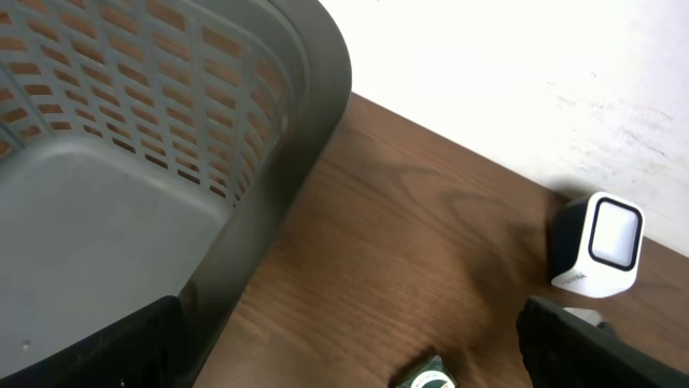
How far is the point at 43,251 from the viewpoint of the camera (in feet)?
1.073

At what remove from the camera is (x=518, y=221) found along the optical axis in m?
0.506

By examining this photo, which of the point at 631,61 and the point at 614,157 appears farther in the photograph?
the point at 614,157

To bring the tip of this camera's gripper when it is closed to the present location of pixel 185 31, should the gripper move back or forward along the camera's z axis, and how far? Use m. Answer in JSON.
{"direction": "forward", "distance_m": 0.098}

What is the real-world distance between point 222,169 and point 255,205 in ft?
0.661

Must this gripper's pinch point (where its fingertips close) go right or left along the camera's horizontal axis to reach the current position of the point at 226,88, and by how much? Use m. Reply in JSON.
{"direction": "left", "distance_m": 0.075}

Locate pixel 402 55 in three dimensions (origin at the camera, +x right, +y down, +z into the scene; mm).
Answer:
(70, -178, 447)

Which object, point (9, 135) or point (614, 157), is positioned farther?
point (614, 157)

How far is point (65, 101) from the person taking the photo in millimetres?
304

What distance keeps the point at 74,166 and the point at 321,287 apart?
0.946 feet

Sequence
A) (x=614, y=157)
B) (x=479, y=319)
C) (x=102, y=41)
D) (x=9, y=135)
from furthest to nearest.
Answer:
1. (x=614, y=157)
2. (x=479, y=319)
3. (x=9, y=135)
4. (x=102, y=41)

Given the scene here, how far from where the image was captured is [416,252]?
444 mm

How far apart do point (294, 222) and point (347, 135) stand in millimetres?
151

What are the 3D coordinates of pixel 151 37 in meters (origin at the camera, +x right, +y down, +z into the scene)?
(-0.117, -0.094, 0.207)

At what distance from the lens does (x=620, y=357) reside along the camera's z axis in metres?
0.064

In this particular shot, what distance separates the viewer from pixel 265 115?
0.215 m

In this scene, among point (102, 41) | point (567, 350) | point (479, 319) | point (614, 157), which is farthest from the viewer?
point (614, 157)

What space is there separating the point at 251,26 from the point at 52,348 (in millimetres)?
332

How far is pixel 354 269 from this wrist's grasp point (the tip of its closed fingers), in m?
0.323

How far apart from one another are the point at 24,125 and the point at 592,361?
0.443 meters

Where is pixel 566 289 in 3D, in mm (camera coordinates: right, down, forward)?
(301, 130, 475)

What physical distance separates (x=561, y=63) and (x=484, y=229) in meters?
0.224

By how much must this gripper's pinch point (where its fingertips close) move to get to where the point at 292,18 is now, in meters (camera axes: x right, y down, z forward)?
(-0.025, -0.116, 0.067)

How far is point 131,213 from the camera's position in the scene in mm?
358

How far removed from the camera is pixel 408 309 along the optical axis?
411 mm

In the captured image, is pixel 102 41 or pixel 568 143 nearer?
pixel 102 41

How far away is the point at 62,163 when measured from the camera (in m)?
0.355
